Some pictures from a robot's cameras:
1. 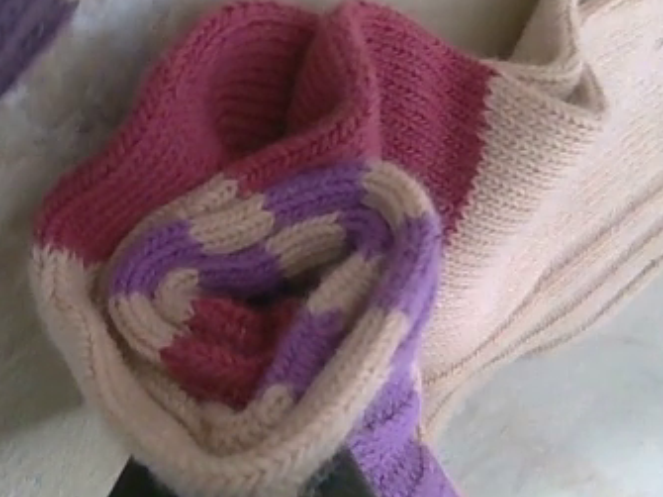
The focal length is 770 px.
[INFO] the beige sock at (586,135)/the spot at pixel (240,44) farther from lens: beige sock at (586,135)
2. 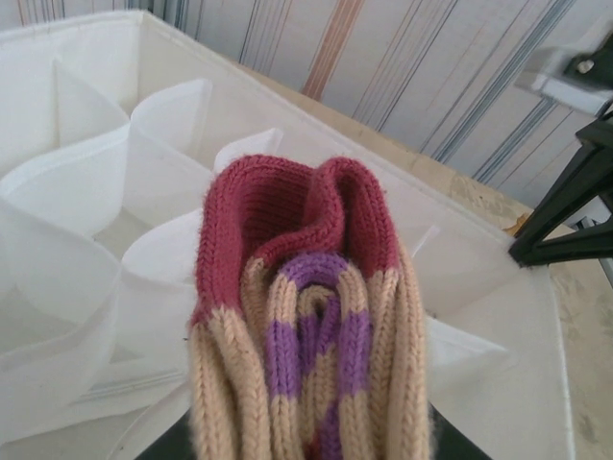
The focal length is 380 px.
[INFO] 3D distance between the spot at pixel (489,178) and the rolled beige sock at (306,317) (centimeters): 59
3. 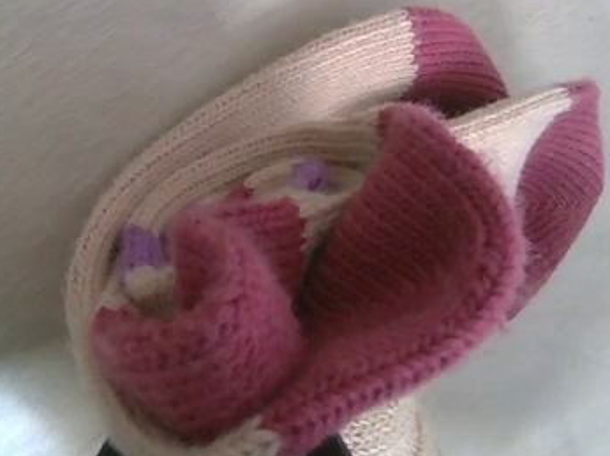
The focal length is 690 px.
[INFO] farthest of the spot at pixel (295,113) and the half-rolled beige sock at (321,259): spot at pixel (295,113)
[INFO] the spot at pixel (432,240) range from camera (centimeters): 9
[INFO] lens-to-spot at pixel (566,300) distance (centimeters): 24
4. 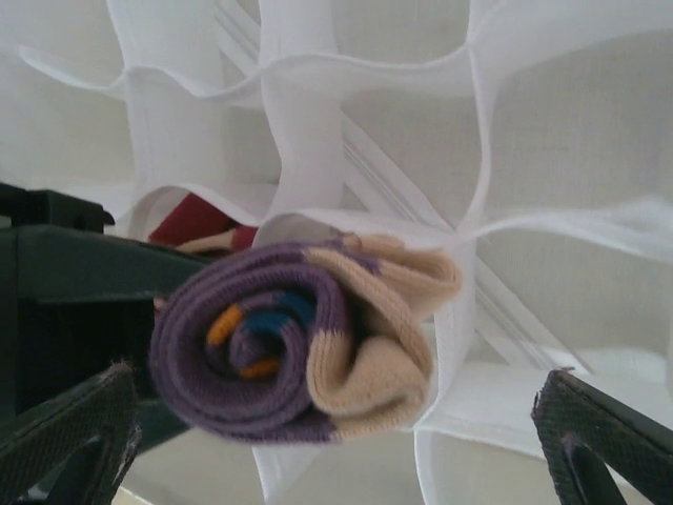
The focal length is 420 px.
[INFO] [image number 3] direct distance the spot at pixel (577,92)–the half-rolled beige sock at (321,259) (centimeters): 8
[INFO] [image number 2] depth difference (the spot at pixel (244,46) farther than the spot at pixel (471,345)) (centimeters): 33
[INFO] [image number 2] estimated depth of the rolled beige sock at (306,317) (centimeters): 7
